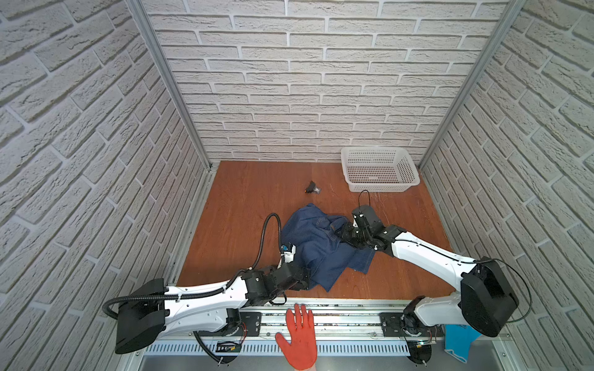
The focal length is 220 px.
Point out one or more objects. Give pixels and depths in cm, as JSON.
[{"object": "small black clip object", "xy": [311, 188], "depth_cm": 111.9}, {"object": "white plastic laundry basket", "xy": [389, 169], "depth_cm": 123.3}, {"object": "small black electronics box", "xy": [222, 346], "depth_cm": 73.7}]
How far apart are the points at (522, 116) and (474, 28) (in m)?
0.356
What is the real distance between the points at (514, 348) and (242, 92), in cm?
135.6
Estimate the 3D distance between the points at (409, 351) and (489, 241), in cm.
48.2
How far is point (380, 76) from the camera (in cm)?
91.5
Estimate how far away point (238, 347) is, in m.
0.718
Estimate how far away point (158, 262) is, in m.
0.854
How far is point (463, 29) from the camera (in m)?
0.787
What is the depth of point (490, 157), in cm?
82.1
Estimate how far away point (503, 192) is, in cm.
76.6
